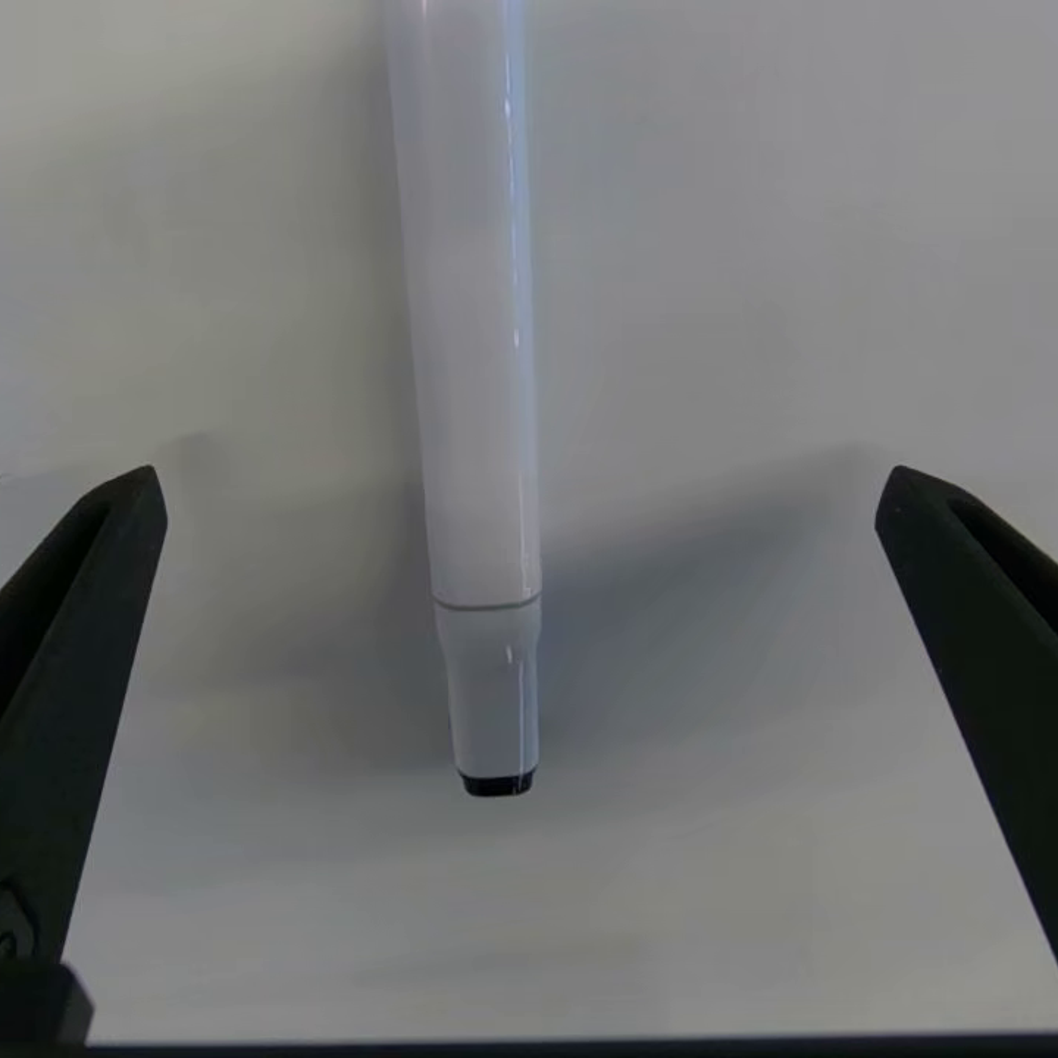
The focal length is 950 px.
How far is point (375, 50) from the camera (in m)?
0.121
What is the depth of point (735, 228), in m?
0.130
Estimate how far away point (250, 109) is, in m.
0.124
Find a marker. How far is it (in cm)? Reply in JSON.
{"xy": [472, 368], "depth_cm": 12.9}
